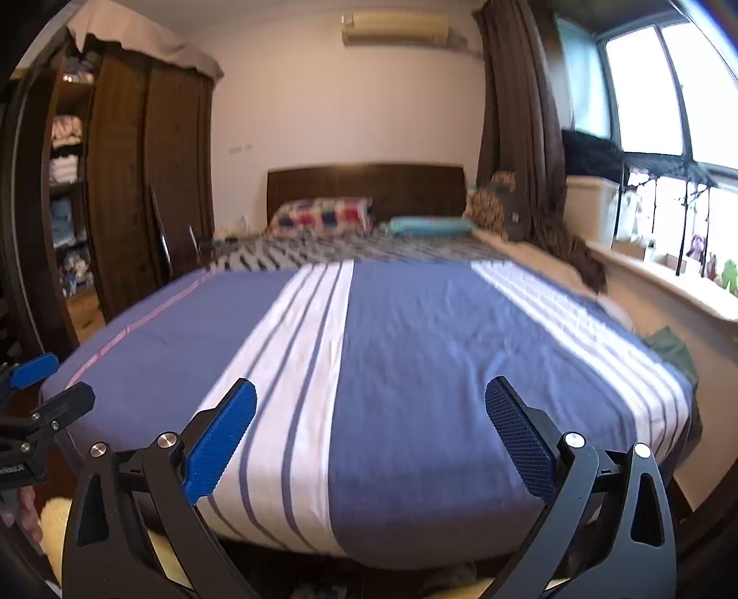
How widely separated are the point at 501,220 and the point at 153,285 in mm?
2229

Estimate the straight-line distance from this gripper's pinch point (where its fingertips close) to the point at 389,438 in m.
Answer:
0.210

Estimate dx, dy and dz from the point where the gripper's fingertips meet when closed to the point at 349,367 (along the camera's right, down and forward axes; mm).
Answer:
(-30, 65, 311)

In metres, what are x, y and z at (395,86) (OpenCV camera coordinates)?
(0.209, -1.634, 1.679)

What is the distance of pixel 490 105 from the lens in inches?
62.38

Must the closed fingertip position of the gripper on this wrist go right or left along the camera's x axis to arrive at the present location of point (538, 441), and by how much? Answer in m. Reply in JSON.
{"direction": "right", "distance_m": 0.052}

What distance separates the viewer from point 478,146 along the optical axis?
1.824 m

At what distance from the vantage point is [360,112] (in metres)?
1.771

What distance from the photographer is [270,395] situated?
378 millimetres

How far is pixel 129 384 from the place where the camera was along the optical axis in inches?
14.42

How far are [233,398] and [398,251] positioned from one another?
3.995ft

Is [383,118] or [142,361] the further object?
[383,118]

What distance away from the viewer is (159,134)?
123.0cm

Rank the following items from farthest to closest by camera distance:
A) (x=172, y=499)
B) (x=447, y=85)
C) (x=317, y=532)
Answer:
(x=447, y=85)
(x=317, y=532)
(x=172, y=499)

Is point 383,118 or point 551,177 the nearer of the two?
point 551,177

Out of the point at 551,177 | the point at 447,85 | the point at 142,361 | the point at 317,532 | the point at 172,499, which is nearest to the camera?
the point at 172,499

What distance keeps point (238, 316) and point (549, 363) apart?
681 mm

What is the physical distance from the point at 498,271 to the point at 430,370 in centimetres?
70.2

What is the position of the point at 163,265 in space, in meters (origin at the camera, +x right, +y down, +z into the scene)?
(-1.316, -0.243, 1.470)

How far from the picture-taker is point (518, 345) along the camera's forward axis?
49.0cm

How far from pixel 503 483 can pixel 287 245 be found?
1534 millimetres

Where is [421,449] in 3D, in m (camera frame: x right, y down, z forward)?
(0.060, 0.163, 0.285)

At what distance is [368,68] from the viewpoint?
1.620 meters

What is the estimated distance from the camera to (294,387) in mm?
396

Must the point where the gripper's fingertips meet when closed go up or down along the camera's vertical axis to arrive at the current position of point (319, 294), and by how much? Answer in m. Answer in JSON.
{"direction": "up", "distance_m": 0.060}

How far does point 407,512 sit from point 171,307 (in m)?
0.820
